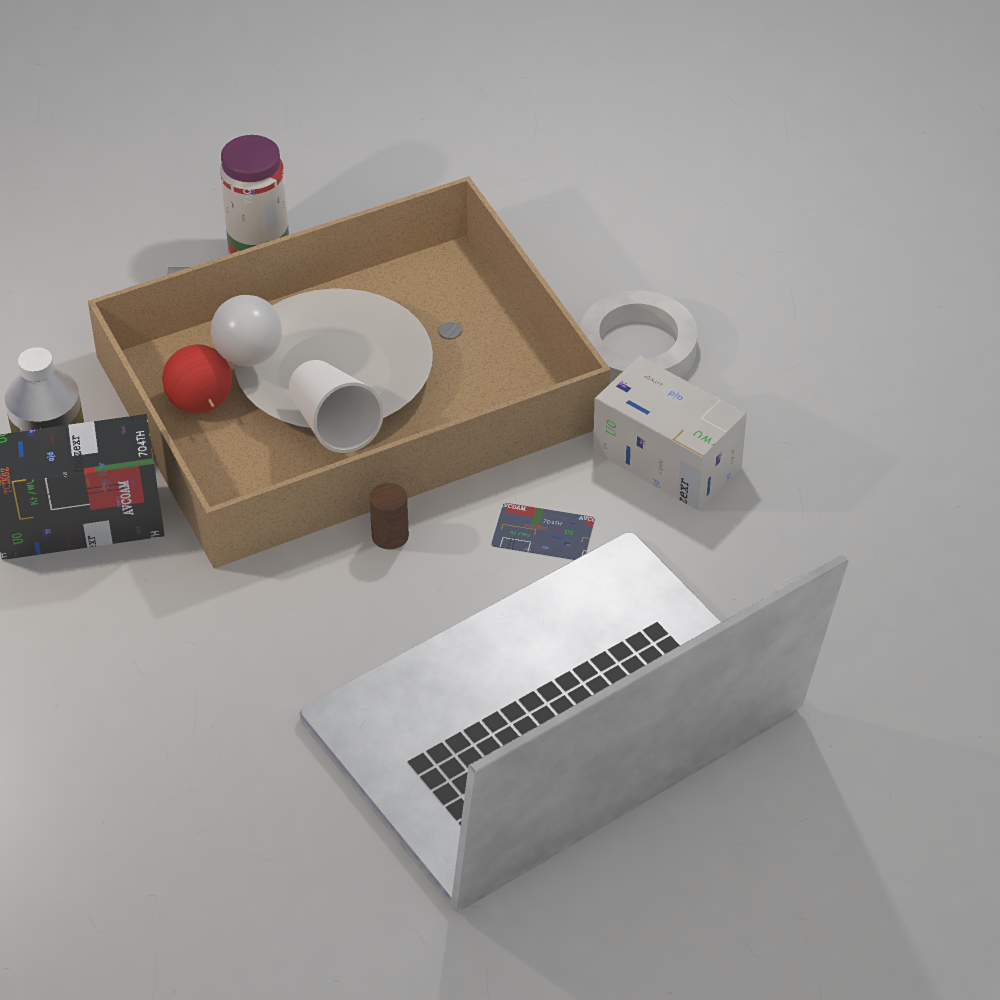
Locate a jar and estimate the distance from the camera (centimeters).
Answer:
(253, 192), 257.6 centimeters

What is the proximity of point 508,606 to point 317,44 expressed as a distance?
2.718ft

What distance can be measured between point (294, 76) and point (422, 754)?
923 mm

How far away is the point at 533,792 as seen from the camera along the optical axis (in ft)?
6.802

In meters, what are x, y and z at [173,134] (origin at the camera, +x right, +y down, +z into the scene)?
(-0.342, -0.383, 2.810)

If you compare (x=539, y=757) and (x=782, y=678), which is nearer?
(x=539, y=757)

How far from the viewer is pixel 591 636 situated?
2.340m

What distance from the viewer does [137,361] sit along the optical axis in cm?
258.2

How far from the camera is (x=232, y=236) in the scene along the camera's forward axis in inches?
103.58

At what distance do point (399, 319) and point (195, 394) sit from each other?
0.224 meters

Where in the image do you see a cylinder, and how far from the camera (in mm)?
[389, 516], 2390 mm

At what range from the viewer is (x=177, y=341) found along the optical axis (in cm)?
260.0

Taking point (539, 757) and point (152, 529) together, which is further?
point (152, 529)

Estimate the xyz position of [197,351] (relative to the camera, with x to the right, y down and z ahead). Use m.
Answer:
(-0.282, -0.138, 2.498)

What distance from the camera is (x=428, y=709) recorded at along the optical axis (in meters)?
2.287

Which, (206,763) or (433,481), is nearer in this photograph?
(206,763)

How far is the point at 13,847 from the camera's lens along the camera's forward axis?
2208mm

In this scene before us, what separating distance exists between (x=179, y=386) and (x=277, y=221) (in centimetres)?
22.3

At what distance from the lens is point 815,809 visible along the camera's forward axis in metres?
2.231
